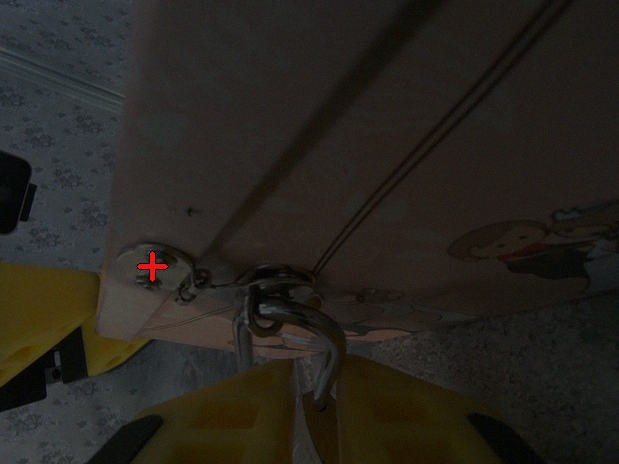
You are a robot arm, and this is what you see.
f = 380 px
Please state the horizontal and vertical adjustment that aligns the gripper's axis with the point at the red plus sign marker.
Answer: left: 36 millimeters and up: 30 millimeters
